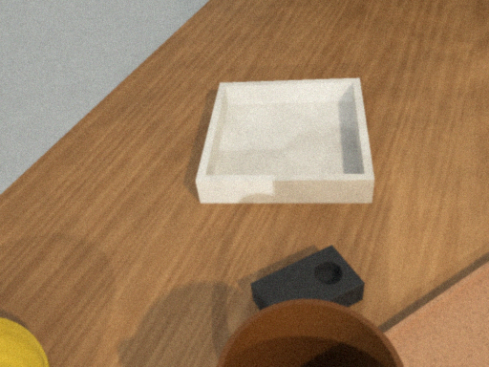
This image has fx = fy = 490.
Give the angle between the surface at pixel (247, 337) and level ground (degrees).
Roughly 90 degrees
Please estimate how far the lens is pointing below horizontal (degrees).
Roughly 42 degrees
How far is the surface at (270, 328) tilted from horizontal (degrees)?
Roughly 90 degrees
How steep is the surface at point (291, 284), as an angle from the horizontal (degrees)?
Roughly 0 degrees
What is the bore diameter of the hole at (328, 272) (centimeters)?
Roughly 2.1 cm
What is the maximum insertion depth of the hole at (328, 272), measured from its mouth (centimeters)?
Roughly 1.1 cm
